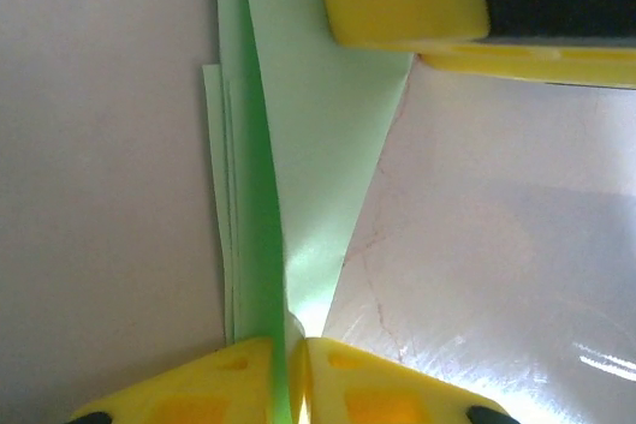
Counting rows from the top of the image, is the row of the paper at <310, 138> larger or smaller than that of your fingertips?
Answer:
The row number is smaller for the paper at <310, 138>.
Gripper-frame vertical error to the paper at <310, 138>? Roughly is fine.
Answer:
The gripper should go 4 cm up.
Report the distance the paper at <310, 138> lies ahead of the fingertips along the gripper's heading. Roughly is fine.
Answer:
I'd say 2 cm.
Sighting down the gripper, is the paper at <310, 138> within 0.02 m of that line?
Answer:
no
